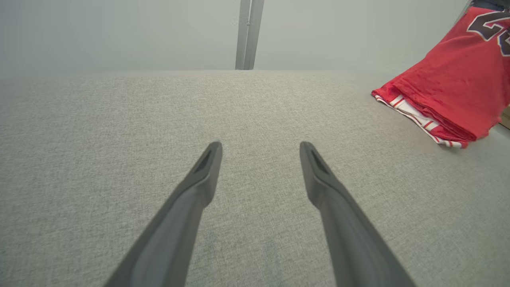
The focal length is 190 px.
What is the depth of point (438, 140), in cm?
30.0
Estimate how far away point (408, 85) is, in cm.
34.9
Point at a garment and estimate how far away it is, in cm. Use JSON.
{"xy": [450, 92], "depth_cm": 31.1}
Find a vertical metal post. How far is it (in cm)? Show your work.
Pixel: (248, 33)
Edge pixels: (238, 33), (258, 35)
Span in pixels = sqrt((258 - 238)^2 + (35 - 33)^2) = 20 px
Real span ≈ 6.9 cm
Depth = focal length * real span / span in pixels = 190 * 6.9 / 20 = 65.5 cm
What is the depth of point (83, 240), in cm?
12.9
